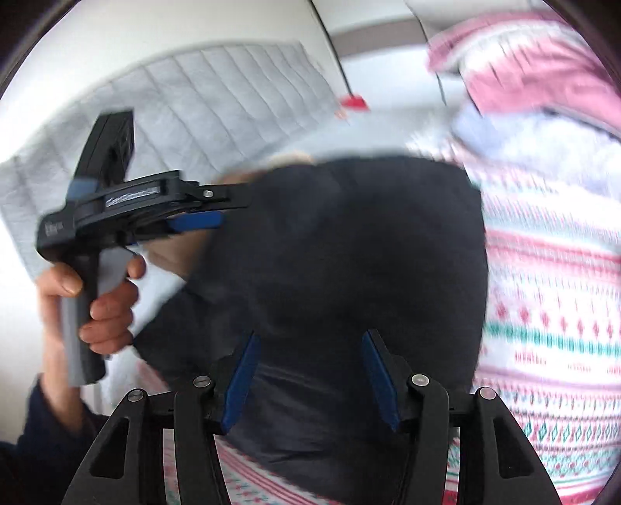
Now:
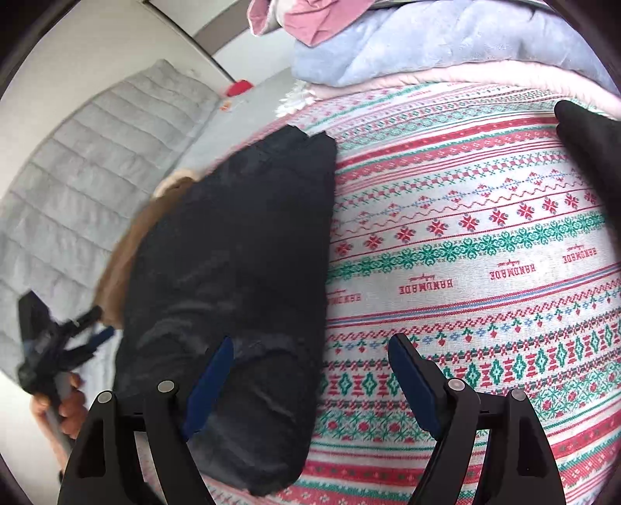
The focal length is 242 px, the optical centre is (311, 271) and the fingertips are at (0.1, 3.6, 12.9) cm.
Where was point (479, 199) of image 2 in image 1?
[582, 309]
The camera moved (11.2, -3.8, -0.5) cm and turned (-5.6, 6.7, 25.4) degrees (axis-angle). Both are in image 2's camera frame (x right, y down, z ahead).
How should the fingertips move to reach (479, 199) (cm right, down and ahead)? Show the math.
Same point in image 1: (582, 309)
Lens distortion: too large to triangulate
Estimated depth: about 16.0 cm
Right of the camera: about 14.2 cm
Down from the camera: about -6.1 cm
Offset = (right, down, depth) - fingertips = (14.2, -6.1, 16.0) - (0.1, 3.6, 12.9) = (14.1, -9.7, 3.1) cm
If I closed now, would that point be between the fingertips? no
